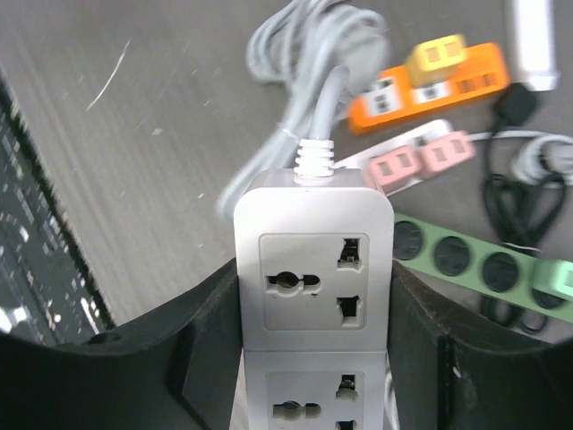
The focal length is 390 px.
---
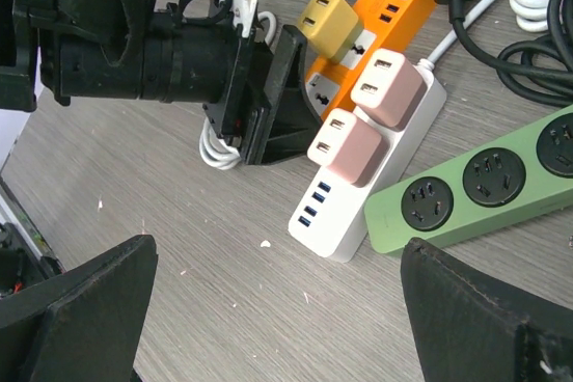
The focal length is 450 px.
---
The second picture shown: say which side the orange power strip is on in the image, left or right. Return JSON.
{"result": "right"}

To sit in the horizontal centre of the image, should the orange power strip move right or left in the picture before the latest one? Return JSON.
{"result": "left"}

